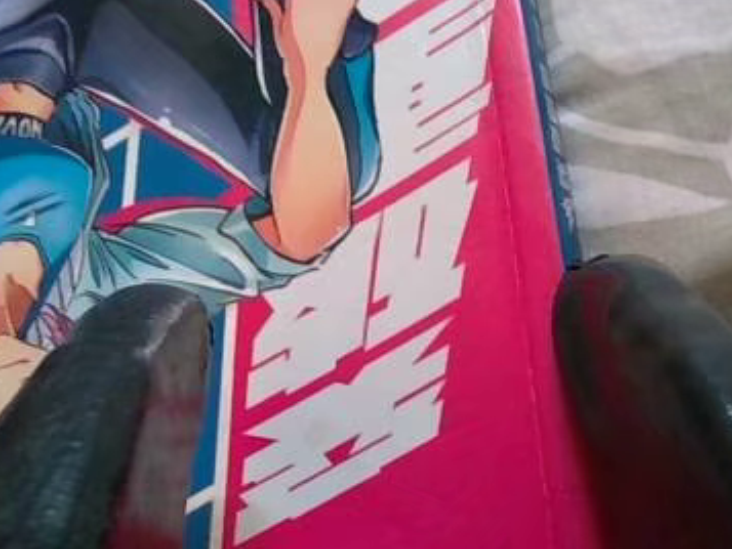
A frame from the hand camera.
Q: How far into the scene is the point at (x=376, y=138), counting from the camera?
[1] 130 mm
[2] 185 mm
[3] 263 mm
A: 1
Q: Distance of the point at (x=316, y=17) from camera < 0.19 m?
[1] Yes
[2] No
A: 1
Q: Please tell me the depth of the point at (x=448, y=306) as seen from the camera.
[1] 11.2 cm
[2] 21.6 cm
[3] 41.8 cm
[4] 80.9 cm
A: 1
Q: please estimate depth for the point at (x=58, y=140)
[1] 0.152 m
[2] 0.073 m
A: 1
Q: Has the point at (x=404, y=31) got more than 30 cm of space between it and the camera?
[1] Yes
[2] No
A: 2
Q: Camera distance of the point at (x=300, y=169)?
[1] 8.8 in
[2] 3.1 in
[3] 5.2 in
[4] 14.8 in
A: 3
